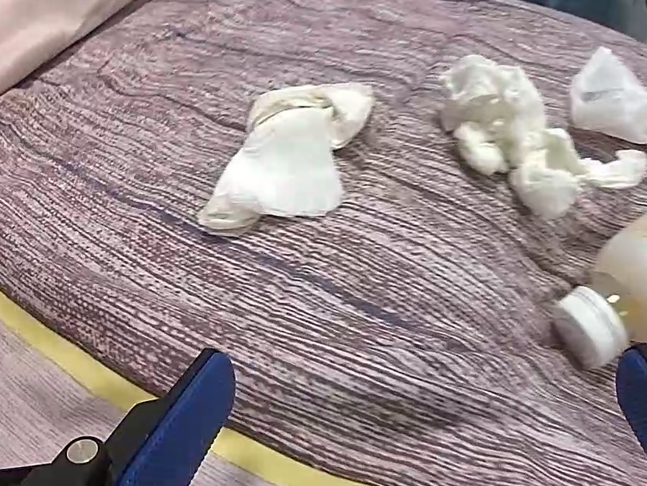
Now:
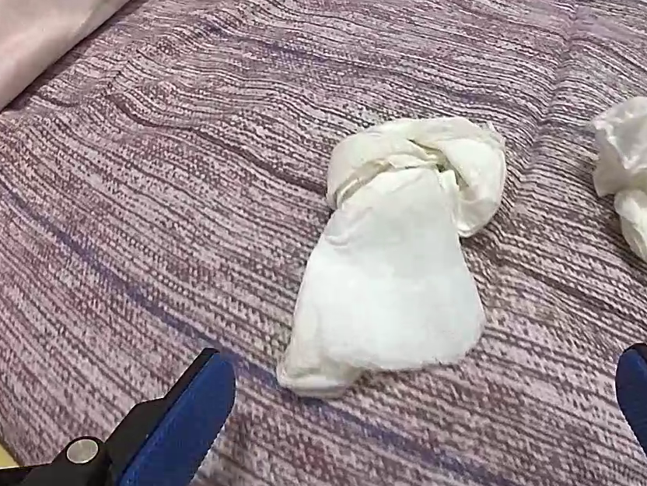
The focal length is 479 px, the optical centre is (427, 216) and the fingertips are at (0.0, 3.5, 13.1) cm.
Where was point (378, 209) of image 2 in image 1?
[278, 132]
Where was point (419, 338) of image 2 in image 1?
[295, 202]
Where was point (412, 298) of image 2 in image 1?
[294, 181]
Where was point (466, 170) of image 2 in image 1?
[340, 107]
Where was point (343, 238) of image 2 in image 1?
[253, 149]
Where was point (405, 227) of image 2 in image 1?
[295, 142]
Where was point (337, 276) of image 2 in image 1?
[246, 169]
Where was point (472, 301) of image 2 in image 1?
[336, 184]
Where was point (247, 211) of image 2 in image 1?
[194, 143]
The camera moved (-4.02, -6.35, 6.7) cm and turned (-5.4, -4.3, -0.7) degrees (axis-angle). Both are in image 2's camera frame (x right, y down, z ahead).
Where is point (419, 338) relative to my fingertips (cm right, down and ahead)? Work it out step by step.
Match in image 1: (295, 202)
Lens distortion: small
With the camera's turn undone = (295, 202) rotated by (5.4, 4.3, 0.7) degrees = (333, 156)
Shift in y = 156 - 338 = -182 px
Pixels from centre = 156 - 216 = -60 px
Depth = (focal length * move down - pixels from centre * move ahead) / shift = (479 * (-6.35) - (-60) * 6.7) / (-182) = (-3041.65 - (-402)) / (-182) = -2639.65 / (-182) = 14.5 cm
Right of the camera = (x - centre x) * depth / focal length = (419 - 427) * 14.5 / 479 = -0.2 cm
Down from the camera = (y - centre y) * depth / focal length = (338 - 216) * 14.5 / 479 = 3.7 cm
From the fingertips = (right, down, depth) - fingertips = (-0.2, 3.7, 14.5) - (0.0, 3.5, 13.1) = (-0.2, 0.2, 1.4) cm
If I closed now, would that point be between the fingertips? maybe
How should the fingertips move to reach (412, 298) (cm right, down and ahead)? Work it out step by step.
Match in image 1: (294, 181)
Lens distortion: small
With the camera's turn undone = (294, 181) rotated by (5.4, 4.3, 0.7) degrees = (331, 135)
Shift in y = 135 - 298 = -163 px
Pixels from centre = 135 - 216 = -81 px
Depth = (focal length * move down - pixels from centre * move ahead) / shift = (479 * (-6.35) - (-81) * 6.7) / (-163) = (-3041.65 - (-542.7)) / (-163) = -2498.95 / (-163) = 15.3 cm
Right of the camera = (x - centre x) * depth / focal length = (412 - 427) * 15.3 / 479 = -0.5 cm
Down from the camera = (y - centre y) * depth / focal length = (298 - 216) * 15.3 / 479 = 2.6 cm
From the fingertips = (right, down, depth) - fingertips = (-0.5, 2.6, 15.3) - (0.0, 3.5, 13.1) = (-0.5, -0.9, 2.2) cm
If I closed now, would that point be between the fingertips? no
